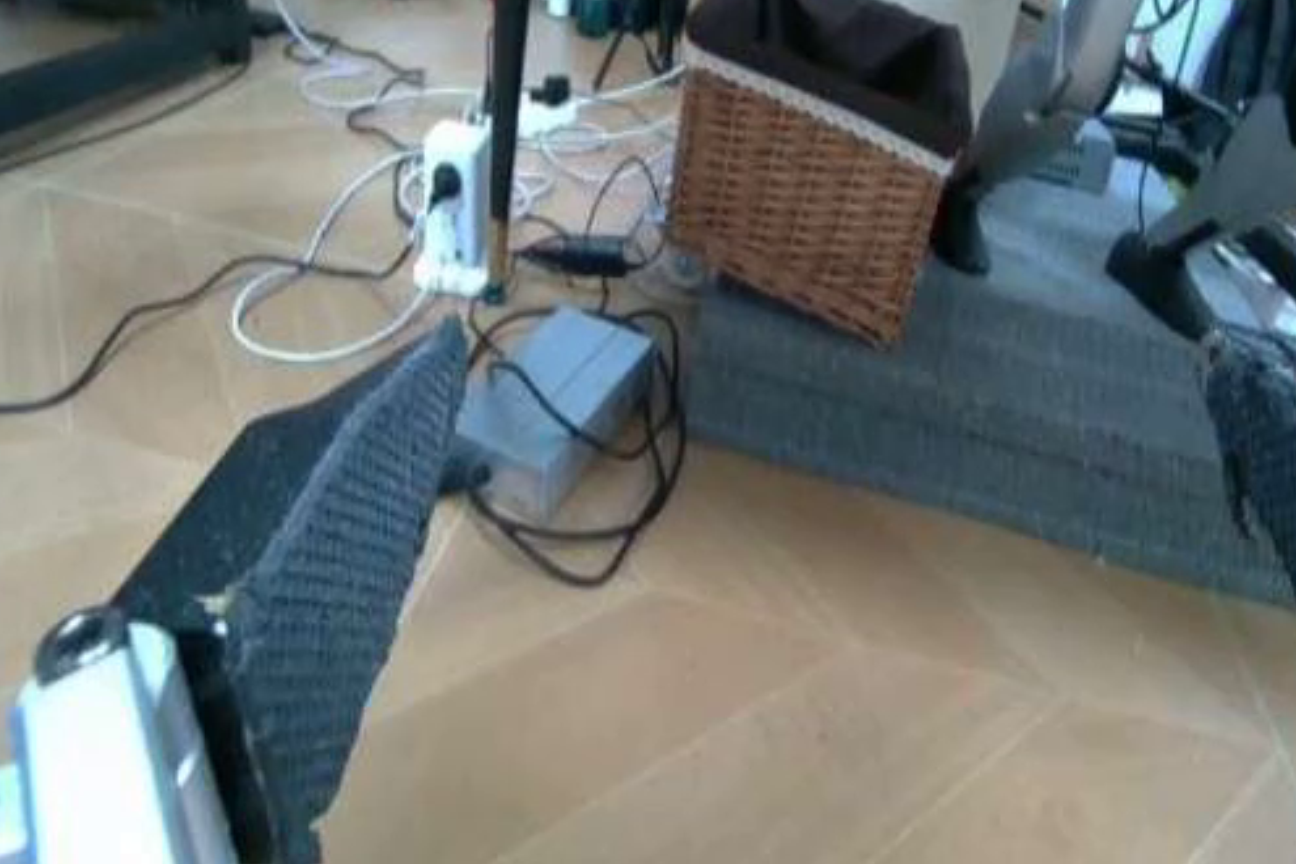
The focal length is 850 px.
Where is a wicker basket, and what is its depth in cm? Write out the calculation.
Pixel: (797, 197)
Endpoints: (678, 147), (925, 255)
Apparent size = sqrt((925 - 678)^2 + (255 - 147)^2) = 270 px
Actual size: about 29.1 cm
Depth = focal length * actual size / apparent size = 850 * 29.1 / 270 = 91.6 cm
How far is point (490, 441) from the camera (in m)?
0.863
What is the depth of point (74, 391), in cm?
88.0
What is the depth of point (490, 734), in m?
0.663
